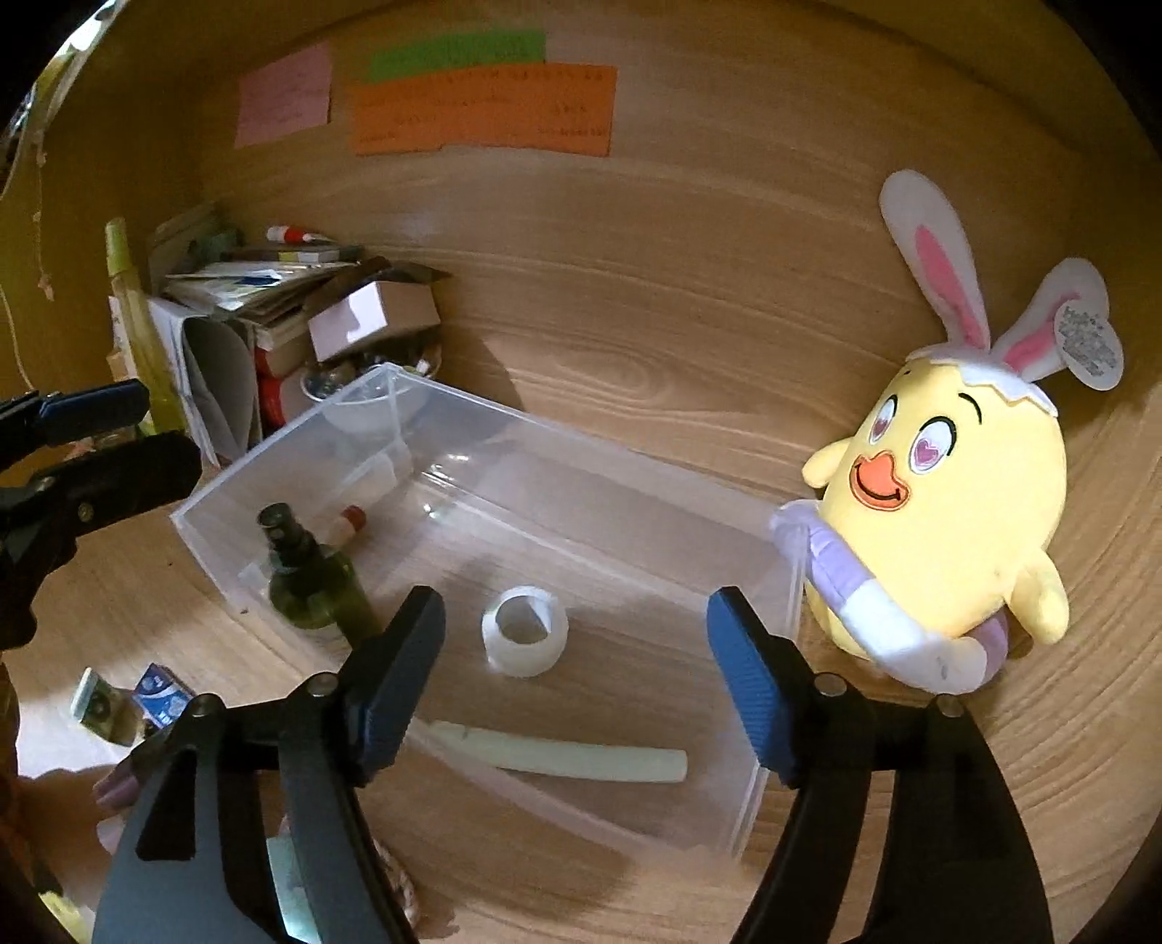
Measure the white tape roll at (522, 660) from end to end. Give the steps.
Real span ≈ 3.7 cm
Edges: (482, 631), (566, 631)
Span in the image = 566 − 482 = 84 px
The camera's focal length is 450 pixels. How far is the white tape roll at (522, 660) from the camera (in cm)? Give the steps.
Distance = focal length × real span ÷ span in the image = 450 × 3.7 ÷ 84 = 19.8 cm
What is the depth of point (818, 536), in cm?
18.7
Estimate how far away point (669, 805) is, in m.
0.155
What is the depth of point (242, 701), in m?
0.158
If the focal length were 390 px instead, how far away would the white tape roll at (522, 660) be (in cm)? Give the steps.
Distance = focal length × real span ÷ span in the image = 390 × 3.7 ÷ 84 = 17.2 cm
